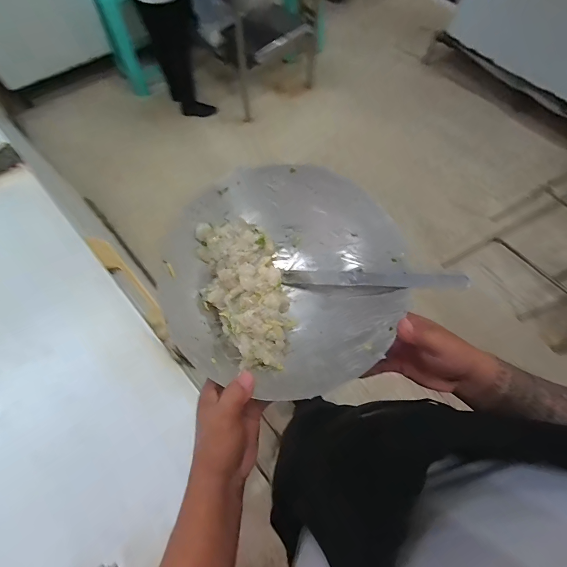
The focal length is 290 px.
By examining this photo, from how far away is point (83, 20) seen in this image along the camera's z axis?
173.1cm

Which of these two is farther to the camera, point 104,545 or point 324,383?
point 104,545

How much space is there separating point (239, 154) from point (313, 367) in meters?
1.870

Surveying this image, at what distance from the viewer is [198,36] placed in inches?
67.79

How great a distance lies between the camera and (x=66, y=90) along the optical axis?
192.3 centimetres

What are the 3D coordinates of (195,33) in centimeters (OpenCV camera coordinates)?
(-51.2, -145.8, 170.4)

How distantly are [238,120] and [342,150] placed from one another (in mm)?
784

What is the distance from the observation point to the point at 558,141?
77.11 inches

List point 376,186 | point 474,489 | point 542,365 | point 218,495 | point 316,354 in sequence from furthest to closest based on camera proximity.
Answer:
point 376,186 → point 542,365 → point 316,354 → point 218,495 → point 474,489

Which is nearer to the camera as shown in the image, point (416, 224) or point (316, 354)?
point (316, 354)

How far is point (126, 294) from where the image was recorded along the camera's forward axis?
550 millimetres

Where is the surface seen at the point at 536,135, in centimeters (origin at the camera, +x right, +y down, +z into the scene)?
(180.0, -105.6, 207.6)

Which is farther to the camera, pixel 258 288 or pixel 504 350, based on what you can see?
pixel 504 350

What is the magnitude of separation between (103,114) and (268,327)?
7.849 feet

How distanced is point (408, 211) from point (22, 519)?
2011 mm

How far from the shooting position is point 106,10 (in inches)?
68.77

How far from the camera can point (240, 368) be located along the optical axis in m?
0.330

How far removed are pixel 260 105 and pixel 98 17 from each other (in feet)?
3.470

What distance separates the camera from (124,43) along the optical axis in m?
1.897

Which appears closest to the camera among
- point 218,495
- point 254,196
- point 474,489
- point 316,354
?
point 474,489

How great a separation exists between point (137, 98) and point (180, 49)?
0.481m

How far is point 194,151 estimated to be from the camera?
210.1cm

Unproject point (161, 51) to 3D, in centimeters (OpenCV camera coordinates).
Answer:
(-73.4, -139.4, 175.3)
